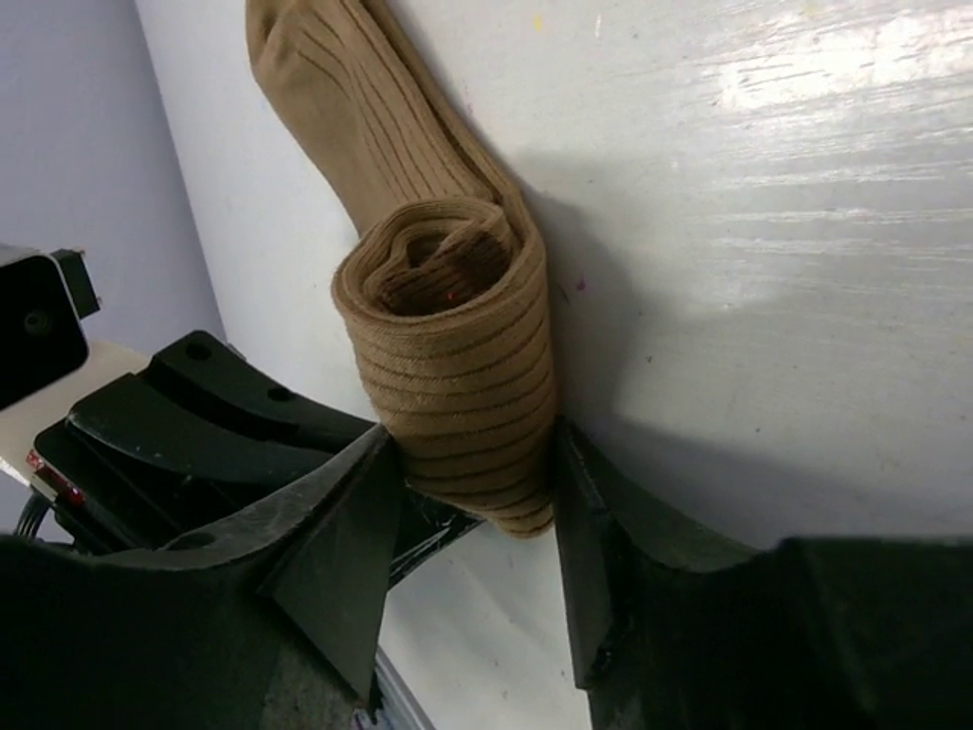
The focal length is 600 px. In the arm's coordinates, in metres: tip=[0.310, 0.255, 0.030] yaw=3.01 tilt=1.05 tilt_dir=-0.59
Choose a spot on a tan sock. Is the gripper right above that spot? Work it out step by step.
Tan sock: pixel (441, 289)
Spot straight below the gripper: (542, 413)
Gap right in the image ≈ 0.000 m
Gap up in the image ≈ 0.040 m
Image right, in the arm's axes = (cos(yaw), sin(yaw)) = (cos(3.01), sin(3.01)) = (-0.991, 0.131)
Image up, in the arm's axes = (-sin(yaw), cos(yaw)) = (-0.131, -0.991)
Move = gap right × image right + gap up × image up = 0.000 × (-0.991, 0.131) + 0.040 × (-0.131, -0.991) = (-0.005, -0.040) m
Goal = tip + move = (0.310, 0.255) + (-0.005, -0.040) = (0.305, 0.215) m
Length of the move = √((-0.005)² + (-0.040)²) = 0.040 m
Lined up (within 0.02 m)? 0.040 ≥ 0.02, so no
